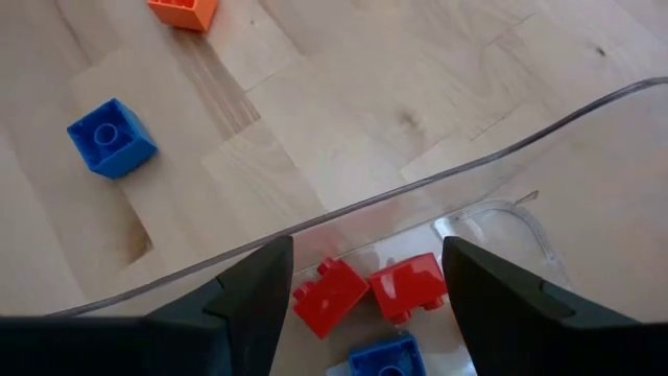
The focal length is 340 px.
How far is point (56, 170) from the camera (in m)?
0.209
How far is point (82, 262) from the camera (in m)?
0.195
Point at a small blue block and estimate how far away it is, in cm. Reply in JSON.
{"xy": [112, 140], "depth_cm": 18.9}
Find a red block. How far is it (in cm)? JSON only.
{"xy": [328, 297], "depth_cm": 15.7}
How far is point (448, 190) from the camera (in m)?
0.197
